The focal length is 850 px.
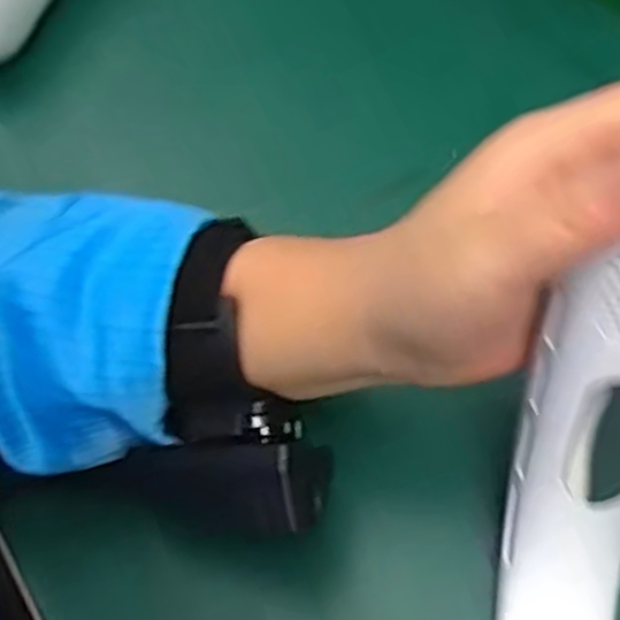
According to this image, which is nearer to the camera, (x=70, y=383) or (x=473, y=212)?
(x=473, y=212)

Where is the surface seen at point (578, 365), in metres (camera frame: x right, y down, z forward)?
(0.079, 0.016, 0.245)

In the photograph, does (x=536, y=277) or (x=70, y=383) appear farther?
(x=70, y=383)

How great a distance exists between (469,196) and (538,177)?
22mm

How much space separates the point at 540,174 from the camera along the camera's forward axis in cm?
21.6

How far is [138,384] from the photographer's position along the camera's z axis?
285 mm

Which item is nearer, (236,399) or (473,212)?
(473,212)

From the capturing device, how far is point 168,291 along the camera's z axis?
28.5 centimetres

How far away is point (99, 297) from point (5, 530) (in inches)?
5.17

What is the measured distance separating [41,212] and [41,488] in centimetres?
12.2

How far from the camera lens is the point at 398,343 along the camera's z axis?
0.25m

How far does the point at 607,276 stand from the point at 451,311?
0.04 metres

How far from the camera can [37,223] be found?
1.009 feet

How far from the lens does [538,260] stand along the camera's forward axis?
0.21 meters

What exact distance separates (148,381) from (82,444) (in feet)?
0.15

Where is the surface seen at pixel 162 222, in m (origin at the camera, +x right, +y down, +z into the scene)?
(-0.050, -0.031, 0.297)

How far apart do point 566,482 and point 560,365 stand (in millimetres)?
54

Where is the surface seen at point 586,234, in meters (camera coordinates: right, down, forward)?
(0.066, -0.018, 0.198)

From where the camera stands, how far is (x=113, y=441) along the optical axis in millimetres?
314

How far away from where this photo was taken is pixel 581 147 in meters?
0.21

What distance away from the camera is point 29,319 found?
28.5 cm
